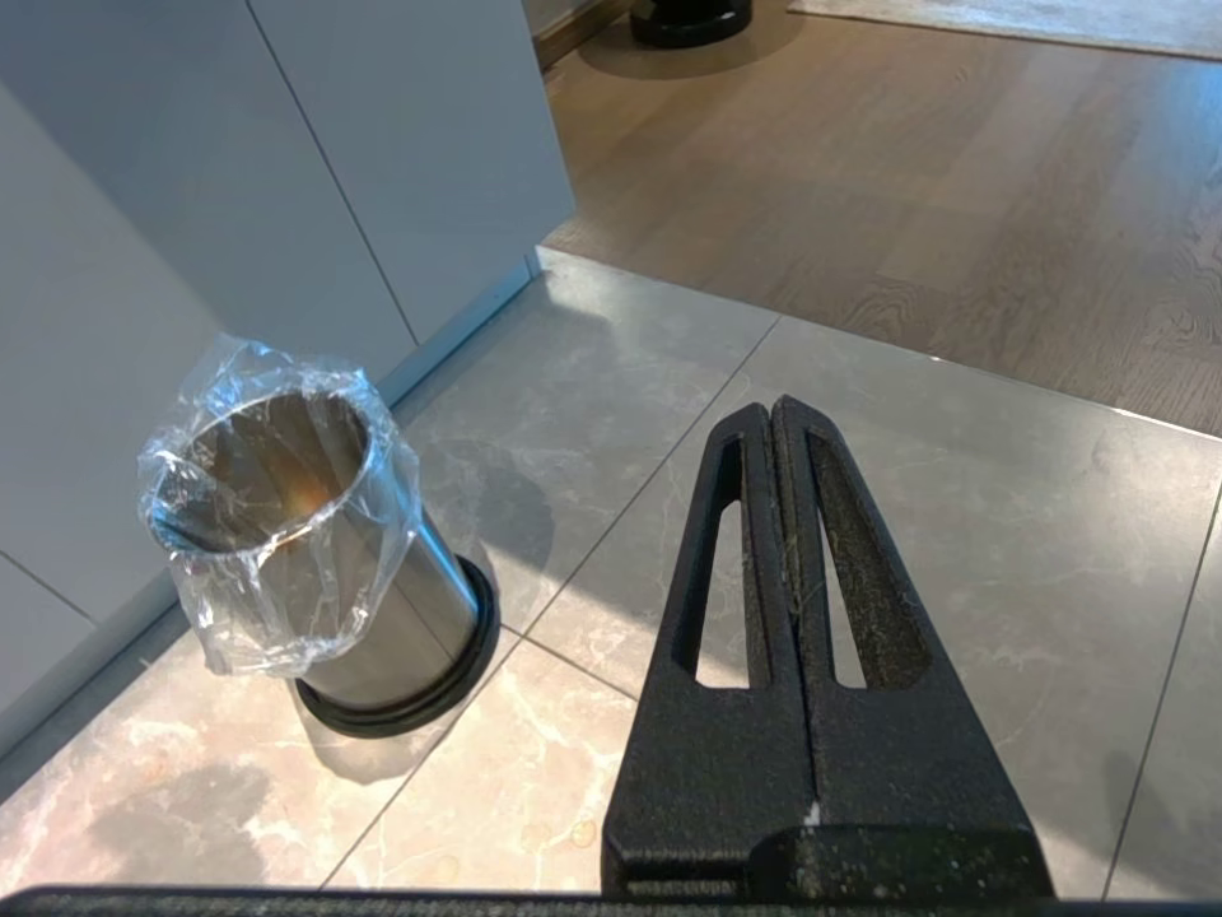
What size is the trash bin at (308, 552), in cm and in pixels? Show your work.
Physical size ≈ 39.0 cm
Opposite edges: (206, 373), (409, 728)
Apparent size = √((409 − 206)² + (728 − 373)²) = 409 px
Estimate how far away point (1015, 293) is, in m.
1.143
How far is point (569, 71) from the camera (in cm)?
174.6
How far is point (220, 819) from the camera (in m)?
0.783
